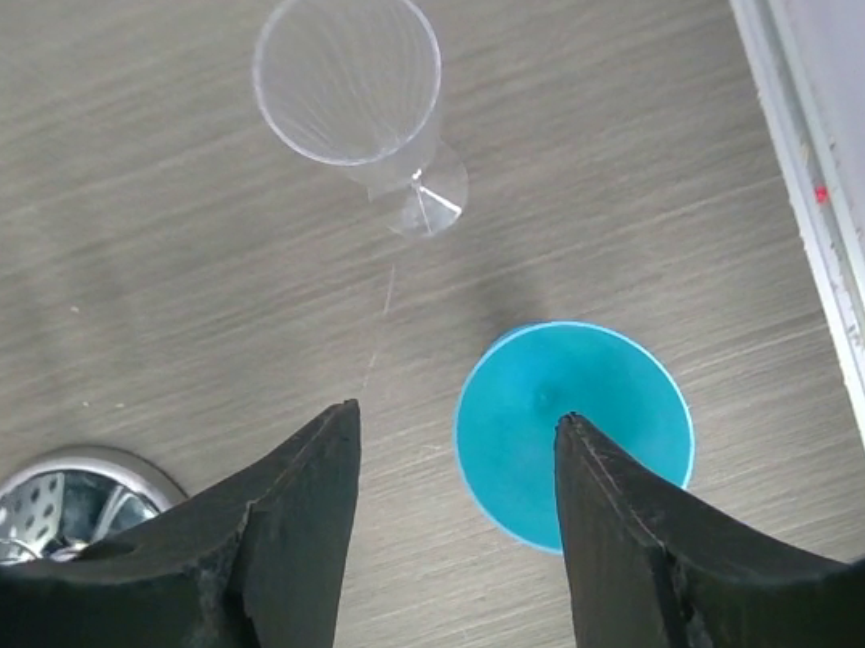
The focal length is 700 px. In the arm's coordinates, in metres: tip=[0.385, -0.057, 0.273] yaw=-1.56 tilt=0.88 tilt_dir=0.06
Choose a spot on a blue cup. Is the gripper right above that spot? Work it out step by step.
Blue cup: pixel (563, 369)
Going straight down, the gripper lands at: (471, 388)
Offset right in the picture ≈ 0.034 m
Offset up in the picture ≈ 0.007 m
Picture right, in the arm's axes = (cos(yaw), sin(yaw)) = (cos(-1.56), sin(-1.56)) = (0.011, -1.000)
Picture up, in the arm's axes = (-sin(yaw), cos(yaw)) = (1.000, 0.011)
Move = offset right × picture right + offset up × picture up = 0.034 × (0.011, -1.000) + 0.007 × (1.000, 0.011) = (0.007, -0.034) m
Goal = tip + move = (0.385, -0.057) + (0.007, -0.034) = (0.392, -0.091) m
Length of the move = √(0.007² + (-0.034)²) = 0.035 m
Lined up (within 0.02 m)? 0.035 ≥ 0.02, so no
